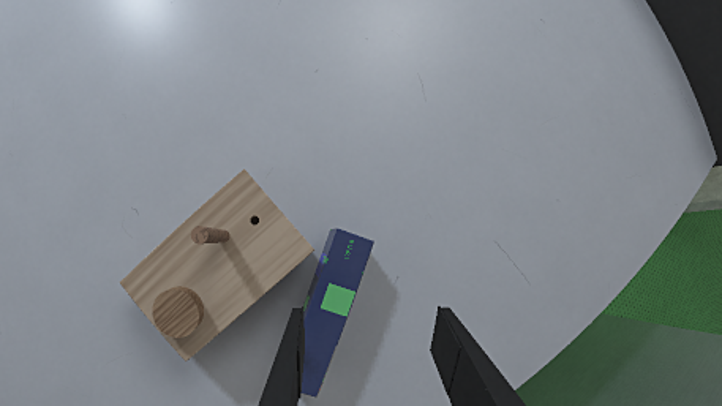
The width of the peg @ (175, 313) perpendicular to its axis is 0.027 meters.
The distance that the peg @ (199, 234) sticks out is 0.058 meters.
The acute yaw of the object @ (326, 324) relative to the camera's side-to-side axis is 71 deg.
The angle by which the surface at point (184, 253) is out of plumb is 90 deg.
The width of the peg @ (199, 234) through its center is 0.007 meters.
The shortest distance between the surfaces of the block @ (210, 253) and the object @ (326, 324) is 0.008 meters.
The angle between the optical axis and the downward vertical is 13 deg.
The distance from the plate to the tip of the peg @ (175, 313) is 0.013 meters.
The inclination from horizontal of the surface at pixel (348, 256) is 0 deg.
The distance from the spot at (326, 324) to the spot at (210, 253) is 0.077 meters.
